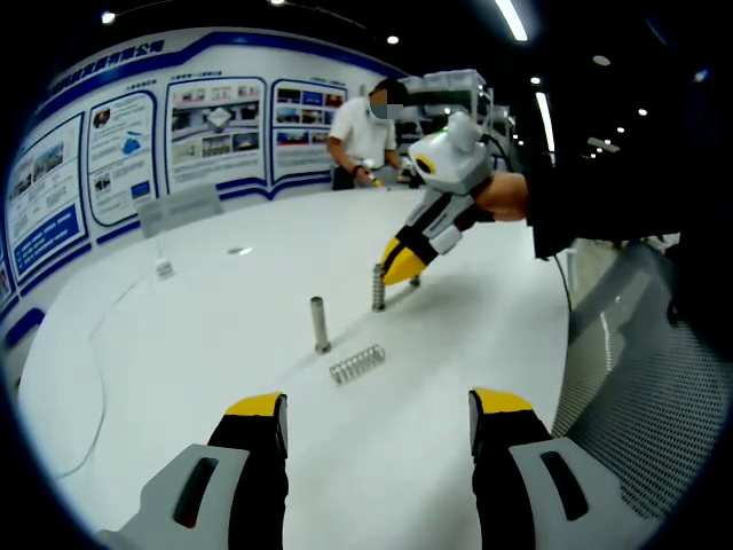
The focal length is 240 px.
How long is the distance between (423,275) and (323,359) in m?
0.223

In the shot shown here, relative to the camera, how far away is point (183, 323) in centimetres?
25.0

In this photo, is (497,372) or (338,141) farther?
(338,141)

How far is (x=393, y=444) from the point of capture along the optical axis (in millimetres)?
148

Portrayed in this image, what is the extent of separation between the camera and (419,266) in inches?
9.93

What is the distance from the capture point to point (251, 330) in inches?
10.00

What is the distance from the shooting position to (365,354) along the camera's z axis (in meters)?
0.222

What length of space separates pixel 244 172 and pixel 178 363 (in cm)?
223.2

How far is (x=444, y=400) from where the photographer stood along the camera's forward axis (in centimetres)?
18.1

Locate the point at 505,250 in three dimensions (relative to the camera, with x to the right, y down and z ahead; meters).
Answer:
(0.316, -0.074, 0.512)

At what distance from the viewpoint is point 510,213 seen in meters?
0.242

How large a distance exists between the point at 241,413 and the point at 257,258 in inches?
16.53

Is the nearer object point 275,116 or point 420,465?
point 420,465

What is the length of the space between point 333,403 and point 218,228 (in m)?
0.744

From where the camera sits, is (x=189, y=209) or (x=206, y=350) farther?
(x=189, y=209)

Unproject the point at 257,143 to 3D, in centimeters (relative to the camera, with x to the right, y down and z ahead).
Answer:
(-108.1, -128.9, 182.2)

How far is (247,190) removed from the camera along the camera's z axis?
1.975m

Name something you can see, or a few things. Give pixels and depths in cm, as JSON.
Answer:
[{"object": "person", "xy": [361, 132], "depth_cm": 134.4}, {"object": "spring", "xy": [356, 363], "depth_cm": 21.2}]
